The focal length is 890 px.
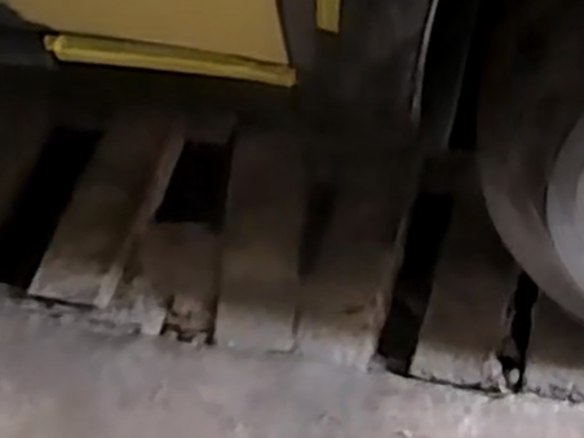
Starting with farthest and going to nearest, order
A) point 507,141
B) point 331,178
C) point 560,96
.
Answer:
point 331,178
point 507,141
point 560,96

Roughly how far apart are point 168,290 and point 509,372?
0.491 meters

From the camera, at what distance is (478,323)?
46.70 inches

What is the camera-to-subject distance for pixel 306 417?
1064 millimetres

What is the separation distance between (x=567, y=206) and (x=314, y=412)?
411 mm

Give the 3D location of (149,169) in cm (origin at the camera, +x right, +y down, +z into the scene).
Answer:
(-20.3, -7.2, 139.2)

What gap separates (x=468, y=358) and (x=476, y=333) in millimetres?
41

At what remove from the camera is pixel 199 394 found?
1.132 m

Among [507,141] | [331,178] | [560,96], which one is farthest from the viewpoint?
[331,178]

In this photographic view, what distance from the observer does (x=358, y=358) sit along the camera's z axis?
117.8cm

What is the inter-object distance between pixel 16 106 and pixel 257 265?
45.1 cm

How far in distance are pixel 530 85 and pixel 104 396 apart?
2.294 feet

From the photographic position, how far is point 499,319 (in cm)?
118.7

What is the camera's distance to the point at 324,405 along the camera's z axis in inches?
41.92

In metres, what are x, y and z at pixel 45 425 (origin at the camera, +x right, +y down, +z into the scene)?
(-0.291, 0.253, 1.154)

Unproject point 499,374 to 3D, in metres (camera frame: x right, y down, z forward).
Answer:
(0.270, 0.202, 1.125)

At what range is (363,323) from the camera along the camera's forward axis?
3.910ft

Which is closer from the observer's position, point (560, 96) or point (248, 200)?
point (560, 96)

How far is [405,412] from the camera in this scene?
1045 millimetres

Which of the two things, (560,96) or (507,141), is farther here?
(507,141)

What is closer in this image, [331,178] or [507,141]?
[507,141]

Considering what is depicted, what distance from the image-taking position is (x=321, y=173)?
4.462ft

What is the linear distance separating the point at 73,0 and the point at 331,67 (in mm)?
217
